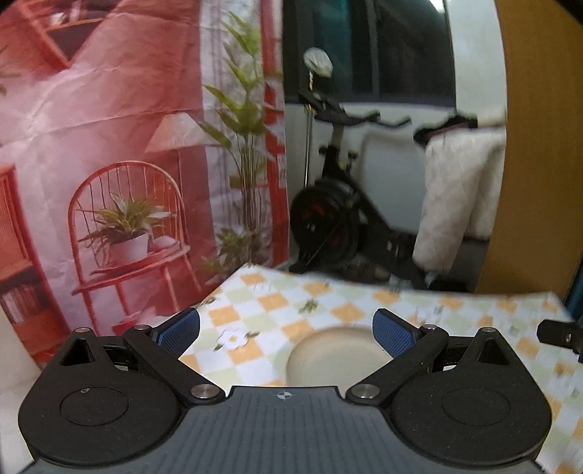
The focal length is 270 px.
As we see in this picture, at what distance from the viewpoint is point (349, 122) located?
0.940 metres

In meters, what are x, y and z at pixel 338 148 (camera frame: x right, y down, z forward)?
(0.260, -0.475, 1.236)

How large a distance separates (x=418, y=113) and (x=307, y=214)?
2.651 feet

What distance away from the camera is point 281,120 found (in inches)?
41.92

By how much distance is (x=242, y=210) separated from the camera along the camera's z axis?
42.25 inches

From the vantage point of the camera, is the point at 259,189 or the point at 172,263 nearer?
the point at 172,263

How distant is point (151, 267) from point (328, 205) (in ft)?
2.901

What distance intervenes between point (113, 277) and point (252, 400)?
0.907 metres

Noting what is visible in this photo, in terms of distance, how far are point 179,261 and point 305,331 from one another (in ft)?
2.057

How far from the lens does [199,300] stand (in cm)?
104.6

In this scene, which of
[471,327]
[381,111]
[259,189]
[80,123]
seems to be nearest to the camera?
[471,327]

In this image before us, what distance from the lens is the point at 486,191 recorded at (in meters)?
0.703

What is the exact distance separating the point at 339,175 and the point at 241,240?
0.571 meters

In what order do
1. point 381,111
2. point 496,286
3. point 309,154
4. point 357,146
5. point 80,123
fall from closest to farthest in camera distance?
point 80,123 < point 496,286 < point 381,111 < point 357,146 < point 309,154

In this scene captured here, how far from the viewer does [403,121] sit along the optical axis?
3.686ft

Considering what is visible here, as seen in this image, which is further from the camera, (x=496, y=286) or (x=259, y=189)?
(x=259, y=189)

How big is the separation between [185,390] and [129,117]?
85.5 cm

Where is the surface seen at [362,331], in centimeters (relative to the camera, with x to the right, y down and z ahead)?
(13.5, 14.6, 44.2)

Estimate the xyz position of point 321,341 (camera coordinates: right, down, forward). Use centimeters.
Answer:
(6.2, 15.9, 43.8)

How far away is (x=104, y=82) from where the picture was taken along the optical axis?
0.554m

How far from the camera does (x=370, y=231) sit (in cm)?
127.5

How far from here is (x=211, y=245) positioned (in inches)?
40.21
